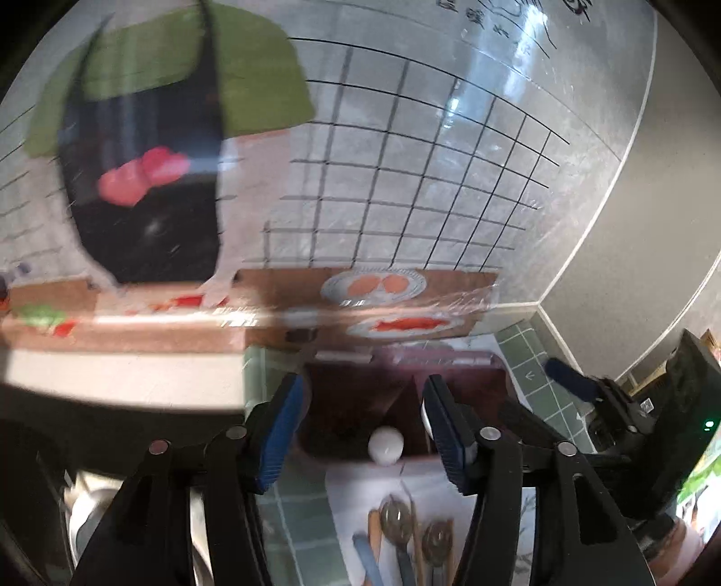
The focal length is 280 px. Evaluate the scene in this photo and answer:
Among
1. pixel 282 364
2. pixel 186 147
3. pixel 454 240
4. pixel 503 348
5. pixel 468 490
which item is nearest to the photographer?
pixel 468 490

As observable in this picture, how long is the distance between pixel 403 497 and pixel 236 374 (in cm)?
22.2

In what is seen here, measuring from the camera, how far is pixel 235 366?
28.8 cm

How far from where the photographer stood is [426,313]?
33.7 centimetres

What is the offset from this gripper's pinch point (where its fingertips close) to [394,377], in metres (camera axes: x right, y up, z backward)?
(0.028, -0.025, -0.091)

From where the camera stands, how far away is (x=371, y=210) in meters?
0.224

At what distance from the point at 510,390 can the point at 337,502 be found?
192 mm

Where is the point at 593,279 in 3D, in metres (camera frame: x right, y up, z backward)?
(0.348, 0.038, -0.305)

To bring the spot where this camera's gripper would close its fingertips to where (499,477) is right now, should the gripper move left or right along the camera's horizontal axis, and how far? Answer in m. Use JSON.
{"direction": "right", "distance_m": 0.036}

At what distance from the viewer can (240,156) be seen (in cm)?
16.1

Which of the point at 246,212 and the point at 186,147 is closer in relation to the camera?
the point at 186,147

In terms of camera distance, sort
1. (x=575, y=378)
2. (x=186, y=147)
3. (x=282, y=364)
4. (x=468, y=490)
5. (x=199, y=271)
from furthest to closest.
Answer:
(x=282, y=364), (x=199, y=271), (x=575, y=378), (x=186, y=147), (x=468, y=490)

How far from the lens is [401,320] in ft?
1.084

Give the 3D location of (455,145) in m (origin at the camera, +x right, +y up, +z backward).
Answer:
(0.077, 0.130, -0.190)

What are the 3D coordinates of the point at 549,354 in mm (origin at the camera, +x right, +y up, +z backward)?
(310, -83, -376)

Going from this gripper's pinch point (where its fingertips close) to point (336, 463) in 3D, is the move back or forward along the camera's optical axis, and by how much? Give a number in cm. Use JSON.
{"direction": "forward", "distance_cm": 2.3}

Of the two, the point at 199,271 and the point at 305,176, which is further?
the point at 199,271

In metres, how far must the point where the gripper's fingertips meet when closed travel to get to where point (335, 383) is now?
0.091

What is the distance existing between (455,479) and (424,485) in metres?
0.219

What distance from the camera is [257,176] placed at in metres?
0.177

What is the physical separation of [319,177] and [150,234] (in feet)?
0.497

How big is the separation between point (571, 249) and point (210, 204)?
18.38 inches

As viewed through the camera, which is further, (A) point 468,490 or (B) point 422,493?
(B) point 422,493

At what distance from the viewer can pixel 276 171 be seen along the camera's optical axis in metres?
0.178

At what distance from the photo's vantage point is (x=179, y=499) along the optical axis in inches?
1.96

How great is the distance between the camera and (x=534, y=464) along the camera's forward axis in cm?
6.1

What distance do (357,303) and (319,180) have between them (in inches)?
5.77
